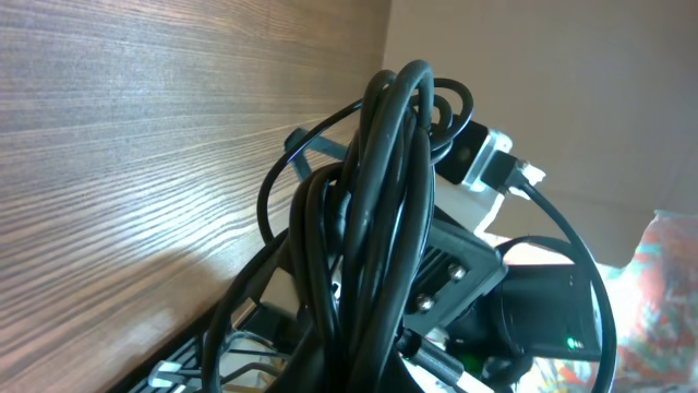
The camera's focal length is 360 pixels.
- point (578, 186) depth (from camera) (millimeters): 787
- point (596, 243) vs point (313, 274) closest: point (313, 274)
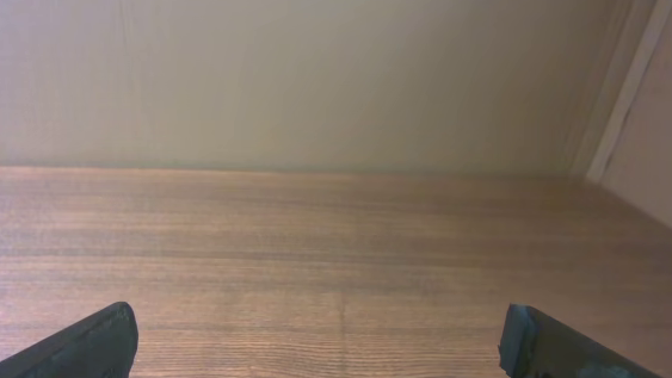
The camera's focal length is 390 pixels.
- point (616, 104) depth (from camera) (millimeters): 641
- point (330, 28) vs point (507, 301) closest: point (507, 301)
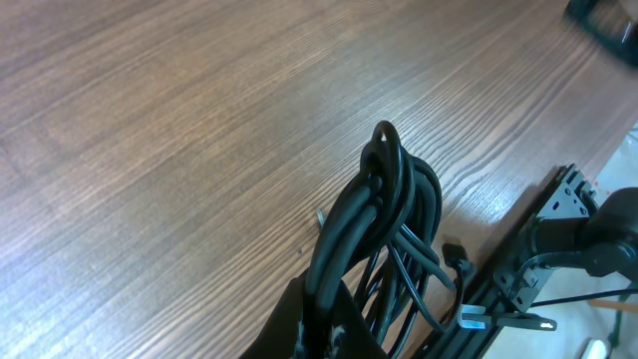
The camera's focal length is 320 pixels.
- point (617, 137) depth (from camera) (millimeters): 556
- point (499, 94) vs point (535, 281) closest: point (535, 281)
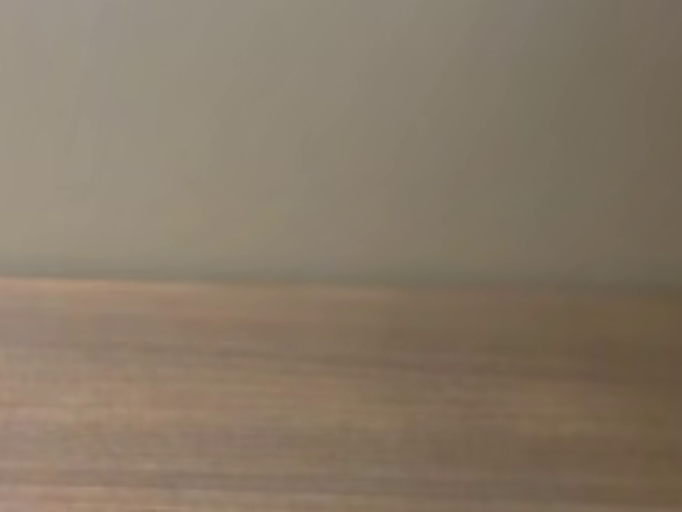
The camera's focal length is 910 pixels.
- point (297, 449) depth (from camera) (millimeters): 445
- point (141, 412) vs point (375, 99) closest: point (141, 412)
